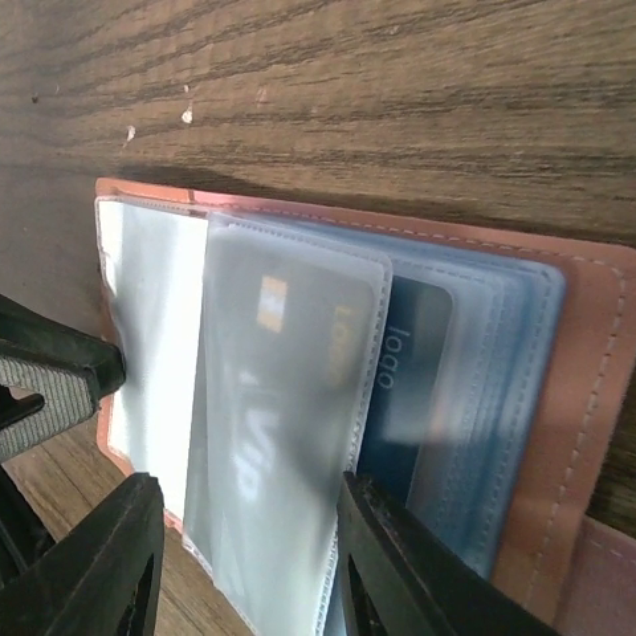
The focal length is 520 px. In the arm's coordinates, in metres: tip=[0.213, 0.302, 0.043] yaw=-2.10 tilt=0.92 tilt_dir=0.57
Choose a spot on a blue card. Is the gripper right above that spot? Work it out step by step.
Blue card: at (411, 384)
Where the gripper would land: (307, 484)
Error right in the image ≈ 0.021 m
Error up in the image ≈ 0.023 m
Image right, in the arm's axes = (cos(yaw), sin(yaw)) = (cos(-2.10), sin(-2.10)) = (-0.505, -0.863)
Image up, in the arm's axes = (-sin(yaw), cos(yaw)) = (0.863, -0.505)
Move = error right · image right + error up · image up = 0.021 · (-0.505, -0.863) + 0.023 · (0.863, -0.505) = (0.009, -0.030) m
Goal = tip + move = (0.213, 0.302) + (0.009, -0.030) = (0.222, 0.272) m
Distance to move = √(0.009² + (-0.030)²) = 0.031 m
Lined up (within 0.02 m)? 0.031 ≥ 0.02, so no
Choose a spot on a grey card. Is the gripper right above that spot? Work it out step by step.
Grey card: at (285, 398)
Where the gripper would land: (307, 484)
Error right in the image ≈ -0.006 m
Error up in the image ≈ 0.017 m
Image right, in the arm's axes = (cos(yaw), sin(yaw)) = (cos(-2.10), sin(-2.10)) = (-0.505, -0.863)
Image up, in the arm's axes = (-sin(yaw), cos(yaw)) = (0.863, -0.505)
Move = error right · image right + error up · image up = -0.006 · (-0.505, -0.863) + 0.017 · (0.863, -0.505) = (0.018, -0.003) m
Goal = tip + move = (0.213, 0.302) + (0.018, -0.003) = (0.231, 0.299) m
Distance to move = √(0.018² + (-0.003)²) = 0.018 m
Lined up (within 0.02 m)? 0.018 < 0.02, so yes
